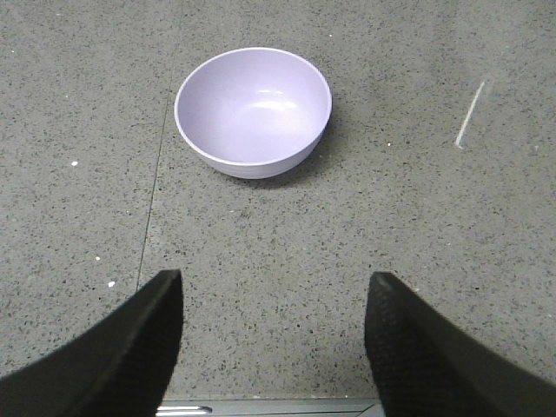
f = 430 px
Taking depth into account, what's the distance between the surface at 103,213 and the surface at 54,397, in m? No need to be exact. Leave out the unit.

0.34

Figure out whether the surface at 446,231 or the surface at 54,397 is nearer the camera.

surface at 54,397

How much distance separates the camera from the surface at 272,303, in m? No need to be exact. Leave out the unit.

0.33

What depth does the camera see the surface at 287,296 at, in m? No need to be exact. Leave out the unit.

0.33

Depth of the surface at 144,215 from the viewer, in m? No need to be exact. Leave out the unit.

0.38

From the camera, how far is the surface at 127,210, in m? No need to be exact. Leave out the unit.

0.38

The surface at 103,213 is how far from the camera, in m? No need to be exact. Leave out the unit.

0.38

